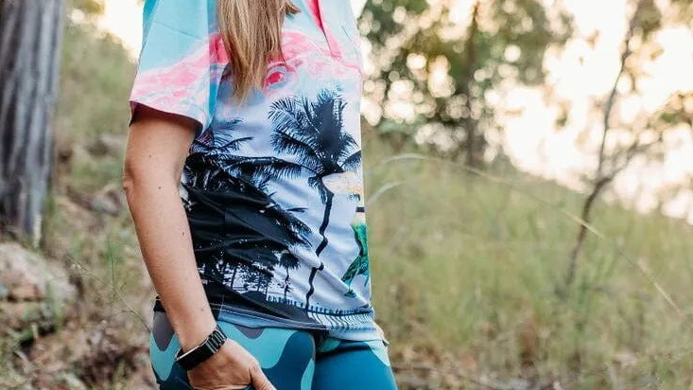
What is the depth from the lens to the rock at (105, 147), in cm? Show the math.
Edge pixels: (86, 146), (124, 147)
Real size across the line of sight: about 26.8 cm
Size in the image = sqrt((124 - 86)^2 + (147 - 146)^2) = 38 px
Focal length: about 990 px
Distance from the camera = focal length * real size / size in the image = 990 * 26.8 / 38 = 698.2 cm
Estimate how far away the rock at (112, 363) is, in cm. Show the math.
Edge pixels: (130, 341), (89, 388)
Real size across the line of sight: about 25.4 cm
Size in the image = sqrt((130 - 89)^2 + (388 - 341)^2) = 62 px
Distance from the camera = focal length * real size / size in the image = 990 * 25.4 / 62 = 405.6 cm
